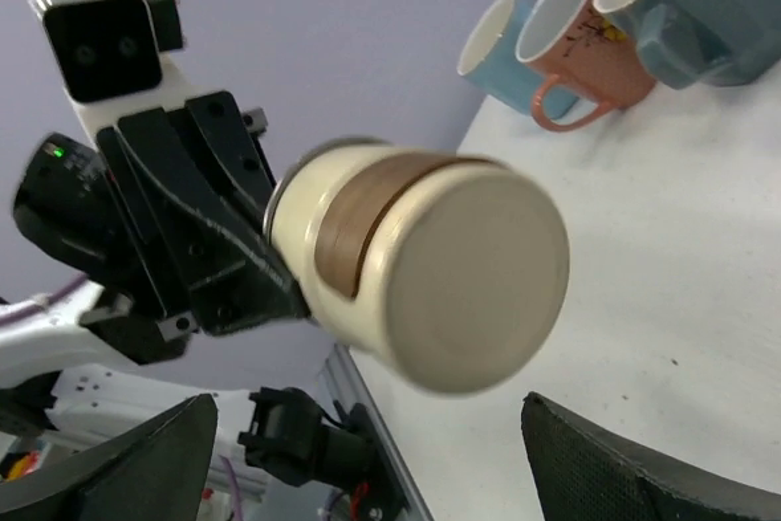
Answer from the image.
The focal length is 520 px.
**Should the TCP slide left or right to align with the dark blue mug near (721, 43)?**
right

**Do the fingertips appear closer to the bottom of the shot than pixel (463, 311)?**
yes

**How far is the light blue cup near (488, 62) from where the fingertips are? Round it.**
44 cm

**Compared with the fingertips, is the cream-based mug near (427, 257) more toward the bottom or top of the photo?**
top

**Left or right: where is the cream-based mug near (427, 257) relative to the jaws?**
right

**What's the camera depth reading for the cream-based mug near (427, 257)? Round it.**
12 cm

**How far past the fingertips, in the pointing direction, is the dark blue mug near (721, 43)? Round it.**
26 cm

